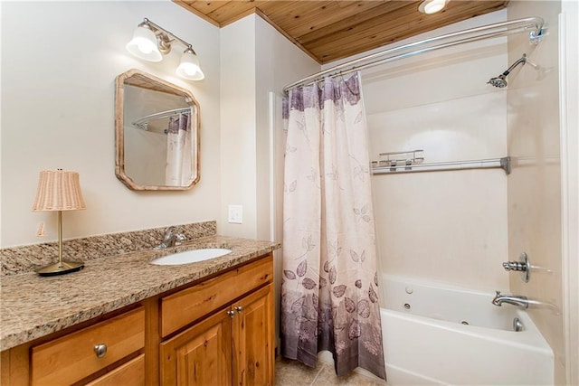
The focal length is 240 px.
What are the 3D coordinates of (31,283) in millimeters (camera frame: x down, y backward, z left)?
(314, -833, 895)

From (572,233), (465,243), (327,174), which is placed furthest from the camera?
(465,243)

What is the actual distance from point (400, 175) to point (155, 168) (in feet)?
6.33

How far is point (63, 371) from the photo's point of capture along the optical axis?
2.03 feet

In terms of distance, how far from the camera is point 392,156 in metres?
2.18

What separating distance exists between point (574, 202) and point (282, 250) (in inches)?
60.0

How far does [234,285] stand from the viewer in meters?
1.13

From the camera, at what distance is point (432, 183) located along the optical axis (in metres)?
2.01

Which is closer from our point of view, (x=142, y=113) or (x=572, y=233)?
(x=572, y=233)

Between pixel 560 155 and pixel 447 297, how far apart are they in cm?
130

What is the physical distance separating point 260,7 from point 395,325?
2.26m

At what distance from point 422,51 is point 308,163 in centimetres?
99

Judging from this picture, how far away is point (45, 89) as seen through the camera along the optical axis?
1024 millimetres

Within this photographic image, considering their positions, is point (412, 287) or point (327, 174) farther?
point (412, 287)

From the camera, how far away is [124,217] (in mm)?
1277

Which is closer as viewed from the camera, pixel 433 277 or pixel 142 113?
pixel 142 113

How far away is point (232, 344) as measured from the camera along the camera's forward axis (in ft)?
3.66

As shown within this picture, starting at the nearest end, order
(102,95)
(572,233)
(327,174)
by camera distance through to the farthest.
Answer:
(572,233)
(102,95)
(327,174)

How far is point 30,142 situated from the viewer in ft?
3.23

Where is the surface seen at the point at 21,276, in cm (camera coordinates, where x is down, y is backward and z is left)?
(32, -92, 103)

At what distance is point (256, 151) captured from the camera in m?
1.67

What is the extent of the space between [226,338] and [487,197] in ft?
6.67

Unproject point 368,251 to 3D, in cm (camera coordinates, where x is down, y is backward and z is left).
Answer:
(37, -152, -50)
